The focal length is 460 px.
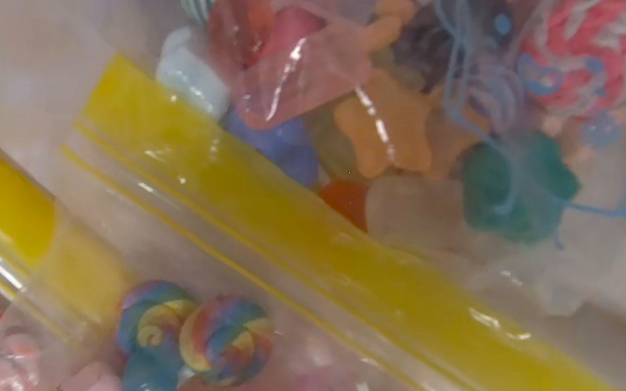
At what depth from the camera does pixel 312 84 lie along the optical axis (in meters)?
0.103

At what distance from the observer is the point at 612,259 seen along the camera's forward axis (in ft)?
0.446

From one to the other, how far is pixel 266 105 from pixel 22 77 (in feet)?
0.208

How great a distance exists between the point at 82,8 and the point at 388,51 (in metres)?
0.072

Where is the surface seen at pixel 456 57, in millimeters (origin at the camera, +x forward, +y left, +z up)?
(114, -28, 26)

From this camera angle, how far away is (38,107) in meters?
0.108

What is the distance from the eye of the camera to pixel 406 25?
111 millimetres

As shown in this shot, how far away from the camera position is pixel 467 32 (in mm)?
114

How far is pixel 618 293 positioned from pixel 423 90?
3.03 inches

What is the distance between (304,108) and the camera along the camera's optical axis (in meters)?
0.102

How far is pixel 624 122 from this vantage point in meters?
0.124

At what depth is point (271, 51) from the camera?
0.335ft

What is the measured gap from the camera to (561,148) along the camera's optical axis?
121 mm

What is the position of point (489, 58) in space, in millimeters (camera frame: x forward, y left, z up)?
(115, -34, 26)

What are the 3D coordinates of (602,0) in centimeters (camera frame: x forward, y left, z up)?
(11.8, -5.4, 3.5)
